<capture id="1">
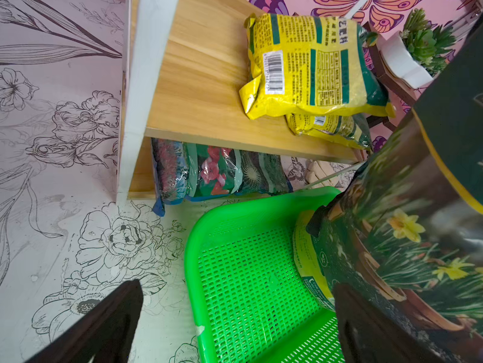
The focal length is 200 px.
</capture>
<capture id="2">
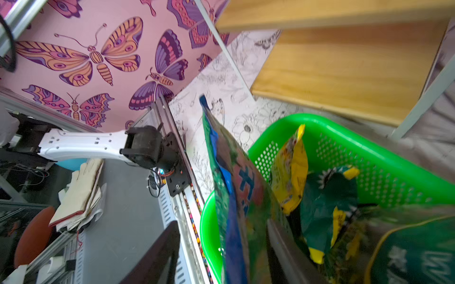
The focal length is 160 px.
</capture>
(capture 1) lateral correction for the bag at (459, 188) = right
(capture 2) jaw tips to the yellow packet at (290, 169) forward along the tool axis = 0.105 m
